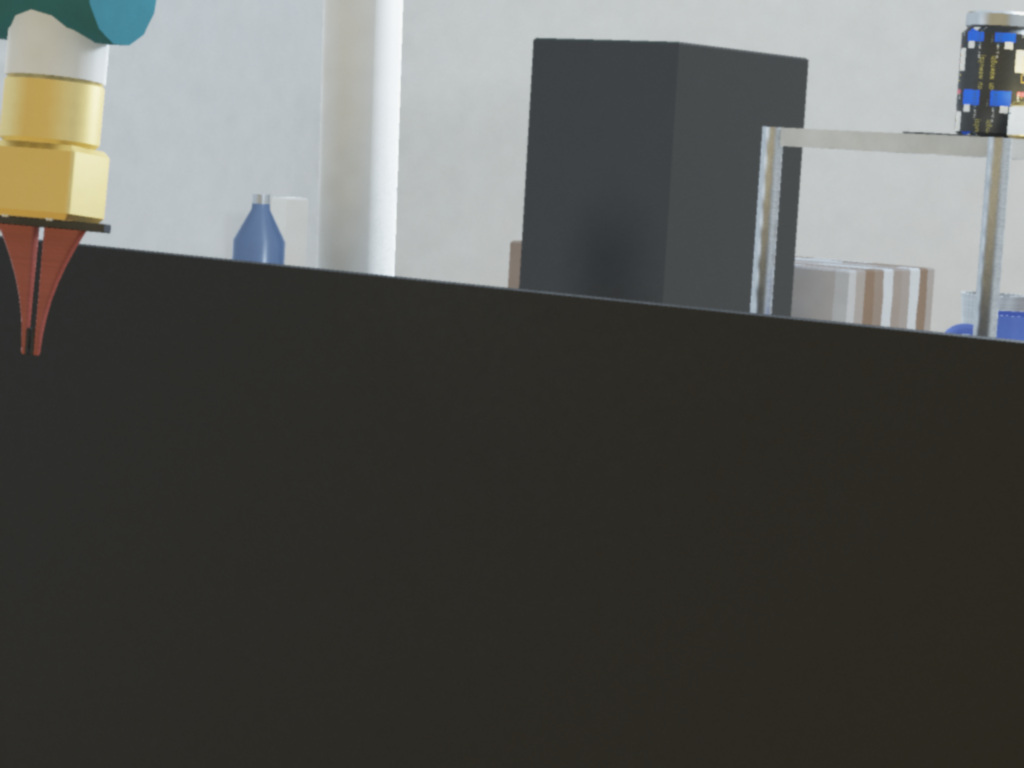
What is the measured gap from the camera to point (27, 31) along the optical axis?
157.6 centimetres

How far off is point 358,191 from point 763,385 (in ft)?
1.766

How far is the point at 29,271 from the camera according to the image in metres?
1.608

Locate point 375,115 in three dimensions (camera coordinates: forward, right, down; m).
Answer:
(2.008, -0.118, -0.232)

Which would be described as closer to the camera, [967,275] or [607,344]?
[607,344]

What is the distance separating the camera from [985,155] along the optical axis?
6.539 ft

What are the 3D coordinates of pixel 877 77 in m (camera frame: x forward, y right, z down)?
(5.686, 0.893, -0.749)

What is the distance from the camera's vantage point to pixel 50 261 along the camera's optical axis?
160.2 cm

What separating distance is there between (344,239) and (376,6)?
0.202 m

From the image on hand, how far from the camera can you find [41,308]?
5.266 ft

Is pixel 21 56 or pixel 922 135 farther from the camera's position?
pixel 922 135

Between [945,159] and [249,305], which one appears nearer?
[249,305]

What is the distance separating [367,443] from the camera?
1811mm

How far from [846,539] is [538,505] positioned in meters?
0.253

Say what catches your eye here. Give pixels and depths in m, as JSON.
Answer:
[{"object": "jar", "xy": [989, 72], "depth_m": 2.141}]

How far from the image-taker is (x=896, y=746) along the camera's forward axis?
1561mm

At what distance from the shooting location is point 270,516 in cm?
187.3

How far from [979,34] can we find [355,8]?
1.919 feet
